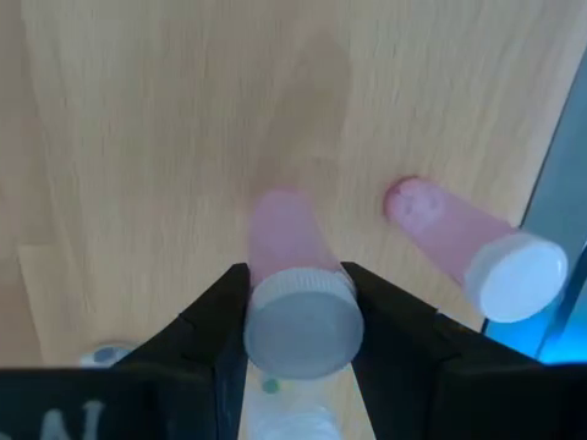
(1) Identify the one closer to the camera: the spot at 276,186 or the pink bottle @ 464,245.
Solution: the pink bottle @ 464,245
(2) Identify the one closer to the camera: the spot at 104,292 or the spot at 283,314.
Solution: the spot at 283,314
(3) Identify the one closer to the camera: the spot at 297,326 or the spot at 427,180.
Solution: the spot at 297,326
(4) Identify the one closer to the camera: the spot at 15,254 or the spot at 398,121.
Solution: the spot at 398,121
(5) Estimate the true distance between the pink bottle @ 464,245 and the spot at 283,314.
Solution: 62 mm
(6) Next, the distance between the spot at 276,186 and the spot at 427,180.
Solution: 60 mm
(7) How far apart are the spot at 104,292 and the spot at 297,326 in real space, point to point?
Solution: 102 mm
